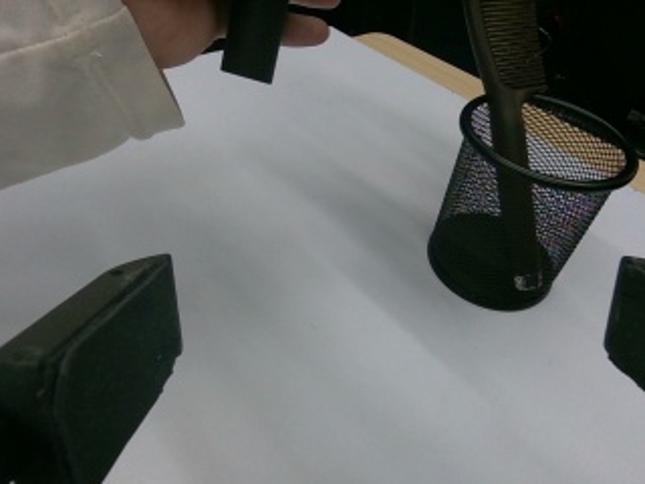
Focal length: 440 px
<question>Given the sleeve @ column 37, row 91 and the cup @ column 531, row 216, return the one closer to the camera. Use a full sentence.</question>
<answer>Checking the sleeve @ column 37, row 91 against the cup @ column 531, row 216, the one with less depth is the sleeve.</answer>
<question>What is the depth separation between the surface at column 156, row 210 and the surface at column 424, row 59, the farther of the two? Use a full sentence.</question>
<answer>The surface at column 424, row 59 is more remote from the camera than the surface at column 156, row 210 by 9.4 inches.</answer>
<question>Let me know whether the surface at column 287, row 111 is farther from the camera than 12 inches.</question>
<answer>yes</answer>
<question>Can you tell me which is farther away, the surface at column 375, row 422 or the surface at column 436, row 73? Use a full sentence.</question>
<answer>Comparing the surface at column 436, row 73 and the surface at column 375, row 422, the more distant object is the surface at column 436, row 73.</answer>
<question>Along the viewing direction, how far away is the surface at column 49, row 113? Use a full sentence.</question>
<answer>The surface at column 49, row 113 is at a depth of 7.2 inches.</answer>
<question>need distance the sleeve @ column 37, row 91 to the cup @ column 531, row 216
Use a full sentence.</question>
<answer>The direct distance between the sleeve @ column 37, row 91 and the cup @ column 531, row 216 works out to 8.6 inches.</answer>
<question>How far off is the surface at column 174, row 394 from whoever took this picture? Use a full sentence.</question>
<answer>The surface at column 174, row 394 has a depth from the camera of 8.4 inches.</answer>
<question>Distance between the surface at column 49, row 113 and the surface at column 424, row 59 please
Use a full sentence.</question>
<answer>The direct distance between the surface at column 49, row 113 and the surface at column 424, row 59 works out to 18.3 inches.</answer>
